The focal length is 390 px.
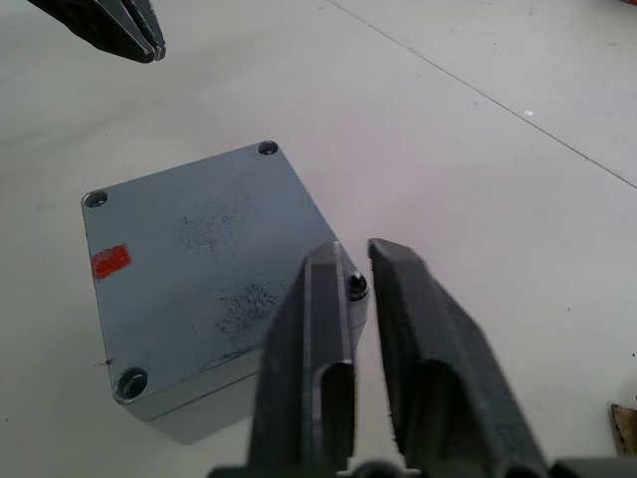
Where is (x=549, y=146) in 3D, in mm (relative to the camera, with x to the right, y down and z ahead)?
(144, -56, 240)

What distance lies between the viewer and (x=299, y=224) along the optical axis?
126 millimetres

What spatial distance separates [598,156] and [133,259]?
26.1cm

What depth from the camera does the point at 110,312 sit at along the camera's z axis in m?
0.105

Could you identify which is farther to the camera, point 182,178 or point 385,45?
point 385,45

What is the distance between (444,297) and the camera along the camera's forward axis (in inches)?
2.89

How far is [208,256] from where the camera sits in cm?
11.7

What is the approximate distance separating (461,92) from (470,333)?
9.93 inches

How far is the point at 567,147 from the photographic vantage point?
24.0 centimetres

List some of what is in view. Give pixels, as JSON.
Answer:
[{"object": "small screw", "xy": [355, 285]}]

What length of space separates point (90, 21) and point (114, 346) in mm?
104

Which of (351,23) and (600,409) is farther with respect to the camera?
(351,23)

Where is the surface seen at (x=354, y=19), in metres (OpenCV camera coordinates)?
(0.032, -0.193, 0.345)

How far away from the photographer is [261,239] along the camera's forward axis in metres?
0.122

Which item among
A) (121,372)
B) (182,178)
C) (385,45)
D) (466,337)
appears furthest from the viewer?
(385,45)

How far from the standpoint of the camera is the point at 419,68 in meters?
0.296

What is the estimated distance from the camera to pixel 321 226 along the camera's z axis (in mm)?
125
